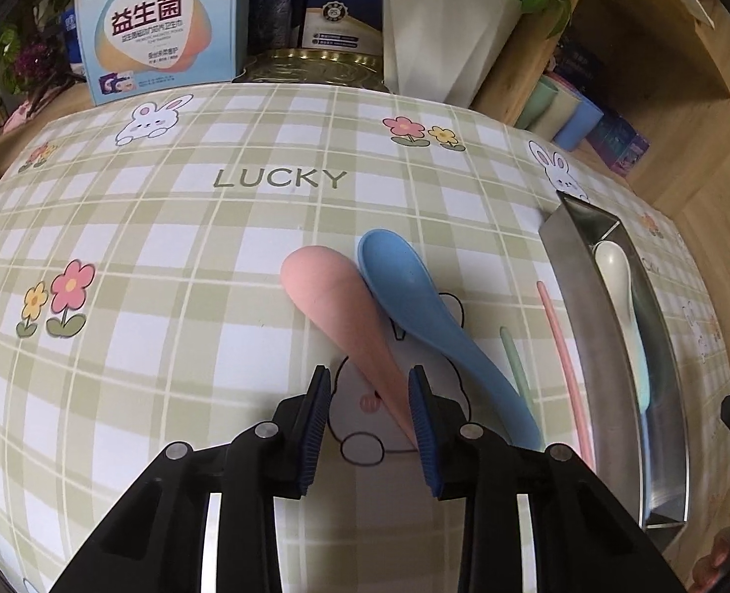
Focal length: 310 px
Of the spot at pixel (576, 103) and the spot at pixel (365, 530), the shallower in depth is the spot at pixel (365, 530).
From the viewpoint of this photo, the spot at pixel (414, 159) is 23.1 centimetres away.
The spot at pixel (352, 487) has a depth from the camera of 11.3 centimetres.
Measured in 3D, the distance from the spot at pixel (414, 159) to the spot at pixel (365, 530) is 25.2 centimetres.
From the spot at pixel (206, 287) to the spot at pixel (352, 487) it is 12.1 centimetres.
